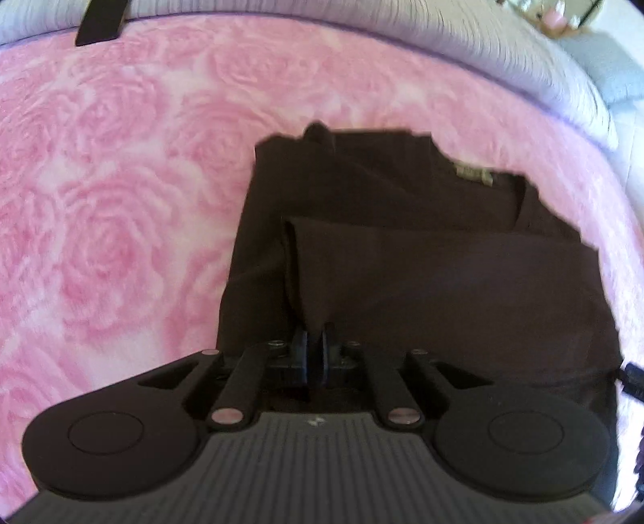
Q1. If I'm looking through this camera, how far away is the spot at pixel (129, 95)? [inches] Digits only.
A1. 7.9

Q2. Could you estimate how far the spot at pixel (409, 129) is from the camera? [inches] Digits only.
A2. 10.8

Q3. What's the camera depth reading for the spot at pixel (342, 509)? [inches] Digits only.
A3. 1.5

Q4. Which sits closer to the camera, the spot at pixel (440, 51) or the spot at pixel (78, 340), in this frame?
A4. spot at pixel (78, 340)

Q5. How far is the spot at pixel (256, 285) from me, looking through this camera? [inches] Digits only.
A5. 6.2

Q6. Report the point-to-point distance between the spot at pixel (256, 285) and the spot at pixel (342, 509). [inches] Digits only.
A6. 5.1

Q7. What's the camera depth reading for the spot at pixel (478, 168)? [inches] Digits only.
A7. 11.1

